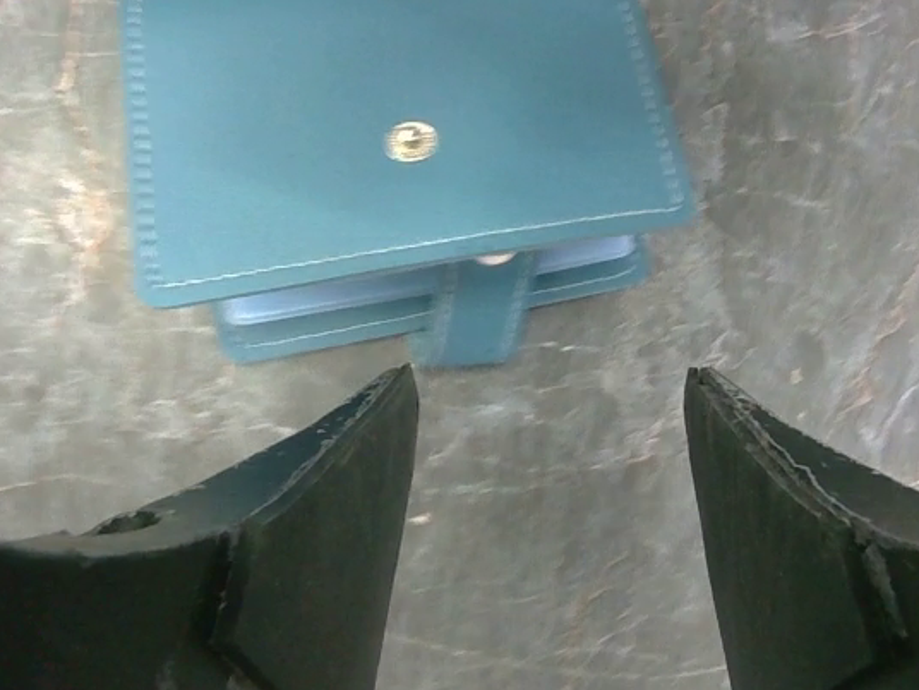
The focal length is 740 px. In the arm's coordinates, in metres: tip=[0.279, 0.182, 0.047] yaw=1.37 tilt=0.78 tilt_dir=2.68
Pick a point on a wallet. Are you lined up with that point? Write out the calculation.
Wallet: pixel (410, 175)
Where the gripper would land if it went straight down: (521, 351)
Offset right in the picture ≈ -0.025 m
Offset up in the picture ≈ 0.040 m
Picture right, in the arm's axes = (cos(yaw), sin(yaw)) = (cos(1.37), sin(1.37)) = (0.199, 0.980)
Picture up, in the arm's axes = (-sin(yaw), cos(yaw)) = (-0.980, 0.199)
Move = offset right × picture right + offset up × picture up = -0.025 × (0.199, 0.980) + 0.040 × (-0.980, 0.199) = (-0.044, -0.017) m
Target = tip + move = (0.279, 0.182) + (-0.044, -0.017) = (0.235, 0.165) m
Length of the move = √((-0.044)² + (-0.017)²) = 0.047 m
Lined up (within 0.02 m)? 0.047 ≥ 0.02, so no
